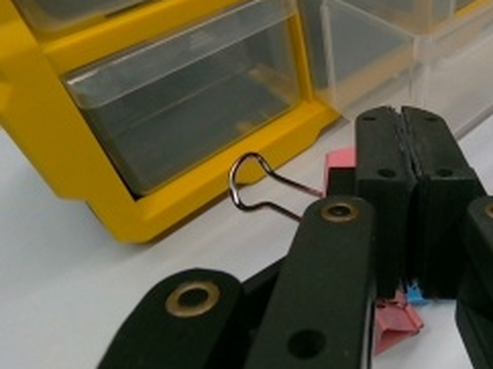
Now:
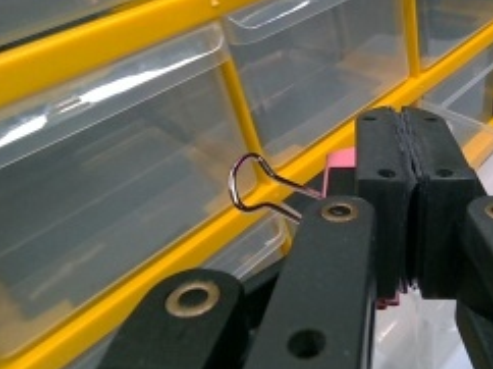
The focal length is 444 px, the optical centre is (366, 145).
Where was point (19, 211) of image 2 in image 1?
out of view
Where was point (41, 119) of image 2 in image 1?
out of view
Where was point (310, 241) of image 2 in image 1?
on the gripper
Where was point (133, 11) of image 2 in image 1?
out of view
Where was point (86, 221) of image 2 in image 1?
out of view
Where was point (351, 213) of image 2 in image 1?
on the gripper
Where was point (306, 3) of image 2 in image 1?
out of view
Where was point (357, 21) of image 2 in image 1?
out of view
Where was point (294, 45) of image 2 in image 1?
out of view
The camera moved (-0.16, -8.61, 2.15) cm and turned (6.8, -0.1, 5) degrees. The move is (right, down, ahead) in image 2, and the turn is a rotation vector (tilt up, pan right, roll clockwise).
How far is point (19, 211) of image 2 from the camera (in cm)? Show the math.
In image 1: out of view, so can't triangulate
Depth ≈ 13.9 cm
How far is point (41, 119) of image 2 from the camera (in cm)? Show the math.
In image 1: out of view, so can't triangulate
Depth ≈ 12.9 cm
